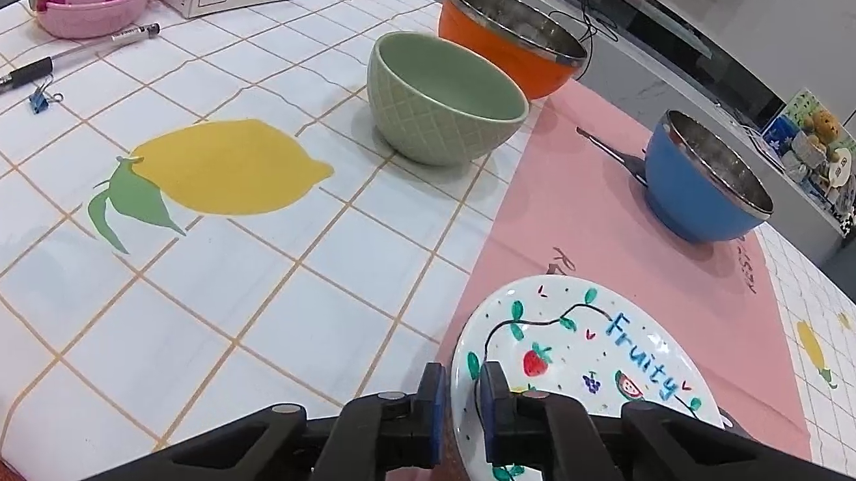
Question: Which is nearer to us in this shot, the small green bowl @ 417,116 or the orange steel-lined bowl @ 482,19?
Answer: small green bowl

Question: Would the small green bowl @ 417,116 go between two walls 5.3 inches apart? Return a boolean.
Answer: true

